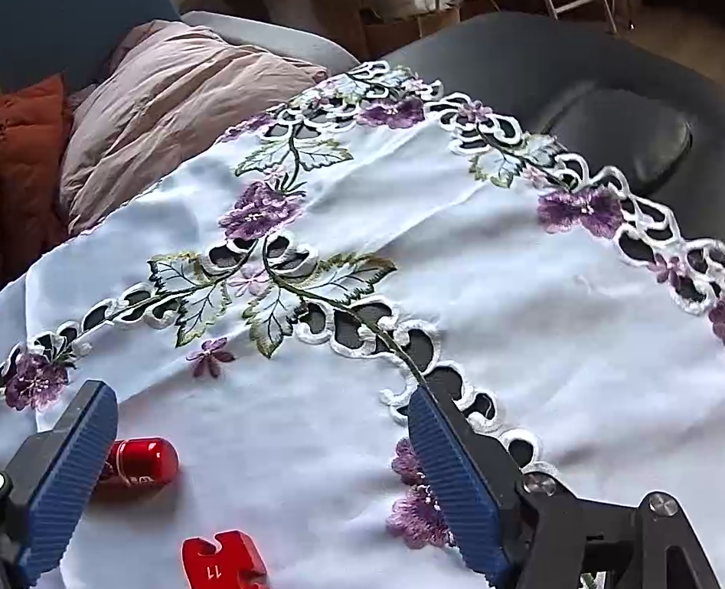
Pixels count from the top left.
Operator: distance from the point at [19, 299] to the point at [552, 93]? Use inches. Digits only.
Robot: 20.1
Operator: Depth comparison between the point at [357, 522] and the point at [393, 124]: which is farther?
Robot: point at [393, 124]
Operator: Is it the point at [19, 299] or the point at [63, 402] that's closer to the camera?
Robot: point at [63, 402]
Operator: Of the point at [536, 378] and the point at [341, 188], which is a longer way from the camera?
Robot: point at [341, 188]
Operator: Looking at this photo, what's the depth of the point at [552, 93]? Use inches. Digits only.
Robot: 14.6
